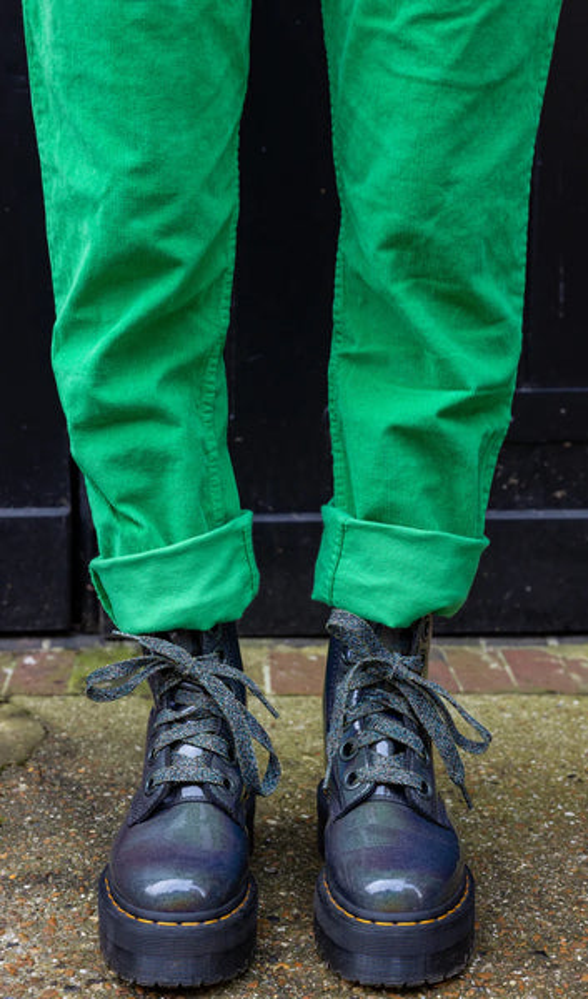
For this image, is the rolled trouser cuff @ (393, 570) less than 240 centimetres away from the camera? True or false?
True.
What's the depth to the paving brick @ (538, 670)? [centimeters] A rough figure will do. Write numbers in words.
One hundred seventy-six centimetres.
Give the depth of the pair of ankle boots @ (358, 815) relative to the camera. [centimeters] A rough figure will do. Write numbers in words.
One hundred twenty-four centimetres.
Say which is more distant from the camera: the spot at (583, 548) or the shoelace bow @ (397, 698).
The spot at (583, 548).
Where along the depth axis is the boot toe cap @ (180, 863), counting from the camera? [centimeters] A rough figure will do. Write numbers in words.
One hundred nineteen centimetres.
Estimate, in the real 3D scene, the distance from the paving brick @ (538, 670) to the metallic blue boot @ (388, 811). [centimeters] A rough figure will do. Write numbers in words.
Fifty-six centimetres.
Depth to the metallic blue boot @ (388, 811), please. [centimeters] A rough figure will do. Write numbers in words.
One hundred twenty-three centimetres.
